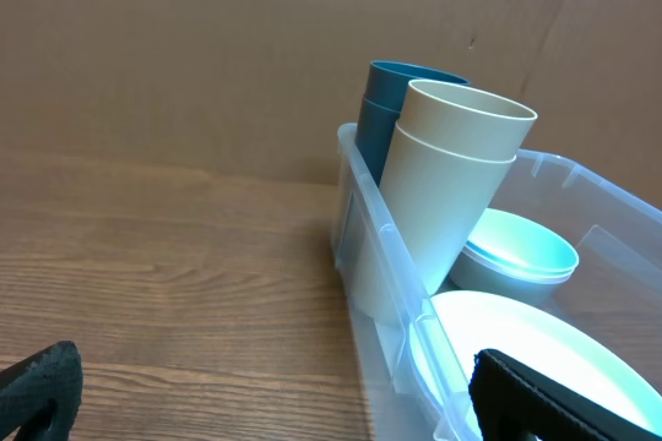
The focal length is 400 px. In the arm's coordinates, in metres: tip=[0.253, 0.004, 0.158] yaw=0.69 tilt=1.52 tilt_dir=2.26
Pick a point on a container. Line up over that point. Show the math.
Container: at (612, 300)
Going straight down, the gripper lands: below the picture
Offset right in the picture ~ 0.337 m
Offset up in the picture ~ 0.225 m
Picture right, in the arm's axes = (cos(yaw), sin(yaw)) = (cos(0.69), sin(0.69)) = (0.771, 0.637)
Picture up, in the arm's axes = (-sin(yaw), cos(yaw)) = (-0.637, 0.771)
Move = offset right * picture right + offset up * picture up = 0.337 * (0.771, 0.637) + 0.225 * (-0.637, 0.771) = (0.117, 0.388) m
Target = tip + move = (0.253, 0.004) + (0.117, 0.388) = (0.370, 0.392) m
Length of the move = sqrt(0.117**2 + 0.388**2) = 0.405 m
Lined up already (within 0.02 m)? 0.405 >= 0.02, so no
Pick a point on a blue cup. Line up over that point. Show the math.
Blue cup: at (391, 74)
Going straight down, the gripper lands: below the picture
Offset right in the picture ~ 0.089 m
Offset up in the picture ~ 0.292 m
Picture right, in the arm's axes = (cos(yaw), sin(yaw)) = (cos(0.69), sin(0.69)) = (0.771, 0.637)
Picture up, in the arm's axes = (-sin(yaw), cos(yaw)) = (-0.637, 0.771)
Move = offset right * picture right + offset up * picture up = 0.089 * (0.771, 0.637) + 0.292 * (-0.637, 0.771) = (-0.117, 0.282) m
Target = tip + move = (0.253, 0.004) + (-0.117, 0.282) = (0.136, 0.286) m
Length of the move = sqrt((-0.117)**2 + 0.282**2) = 0.305 m
Lined up already (within 0.02 m)? 0.305 >= 0.02, so no
